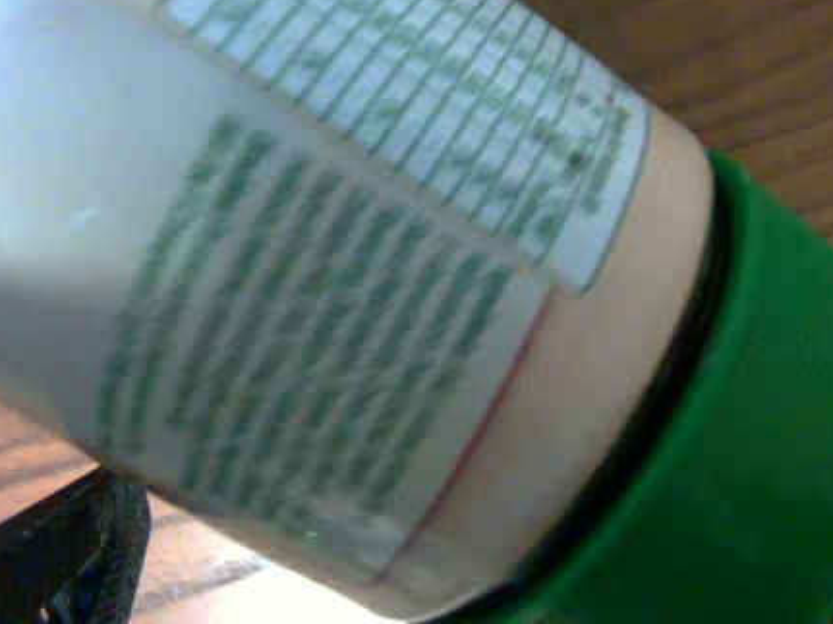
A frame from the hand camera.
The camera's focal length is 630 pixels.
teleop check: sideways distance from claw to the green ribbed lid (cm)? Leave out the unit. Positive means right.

2.7

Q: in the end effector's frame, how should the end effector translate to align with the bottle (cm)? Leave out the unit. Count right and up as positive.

(-1.4, 5.3)

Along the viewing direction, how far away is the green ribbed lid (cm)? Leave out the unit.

5.9

